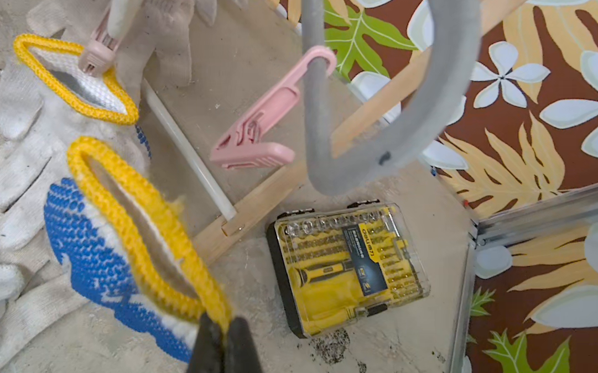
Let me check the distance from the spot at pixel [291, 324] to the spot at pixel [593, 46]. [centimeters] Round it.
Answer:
It's about 48 centimeters.
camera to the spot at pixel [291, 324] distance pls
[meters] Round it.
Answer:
Close to 0.41 meters.
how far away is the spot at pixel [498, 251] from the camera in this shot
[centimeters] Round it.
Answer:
That's 72 centimeters.
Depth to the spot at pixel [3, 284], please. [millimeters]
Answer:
248 millimeters, roughly.
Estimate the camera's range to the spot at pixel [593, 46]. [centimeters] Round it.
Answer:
I'd estimate 52 centimeters.
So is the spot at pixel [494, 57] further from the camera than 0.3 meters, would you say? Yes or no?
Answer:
yes
